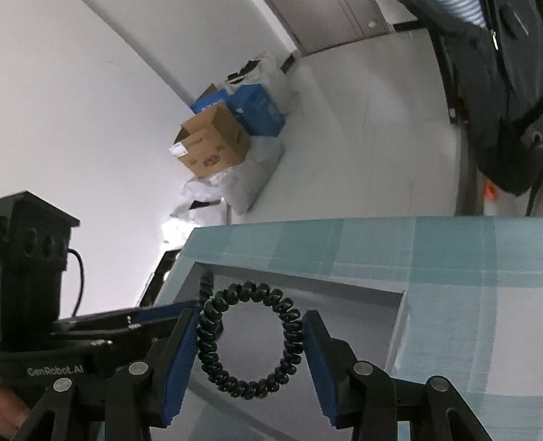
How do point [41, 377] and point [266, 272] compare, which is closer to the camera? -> Point [41, 377] is closer to the camera.
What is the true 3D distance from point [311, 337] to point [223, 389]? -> 5 cm
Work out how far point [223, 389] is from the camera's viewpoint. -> Somewhere near 10 cm.
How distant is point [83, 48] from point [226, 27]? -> Somewhere around 105 cm.
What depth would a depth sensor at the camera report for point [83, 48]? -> 76 cm or so.
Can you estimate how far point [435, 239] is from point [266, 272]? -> Around 14 cm, point to point.
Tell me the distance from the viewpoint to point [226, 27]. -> 148 cm.
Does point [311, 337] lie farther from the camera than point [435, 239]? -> No
